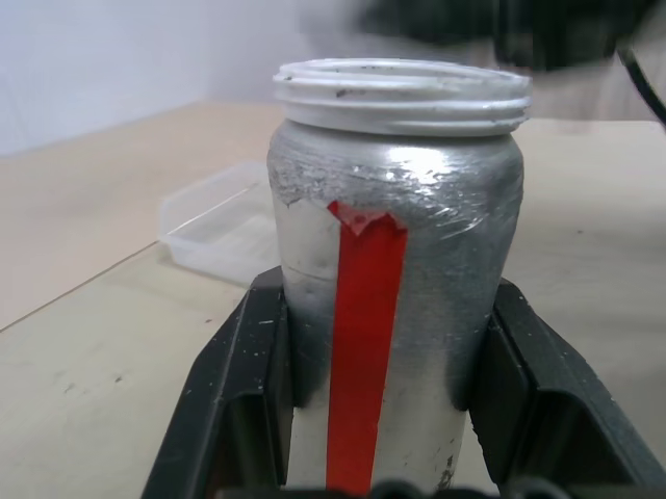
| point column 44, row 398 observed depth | 194 millimeters |
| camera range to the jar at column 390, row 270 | 61 millimeters |
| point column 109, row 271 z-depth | 292 millimeters |
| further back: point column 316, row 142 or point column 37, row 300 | Point column 37, row 300 |
